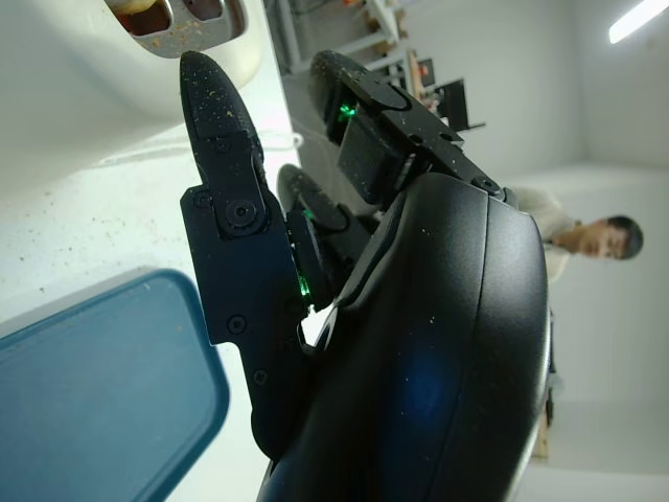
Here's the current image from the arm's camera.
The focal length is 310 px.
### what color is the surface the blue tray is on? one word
White

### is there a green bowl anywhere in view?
No, there's no green bowl in view.

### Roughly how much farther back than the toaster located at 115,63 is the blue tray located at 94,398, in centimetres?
12.8

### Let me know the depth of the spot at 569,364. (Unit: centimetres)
281.7

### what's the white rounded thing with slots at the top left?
It's a toaster.

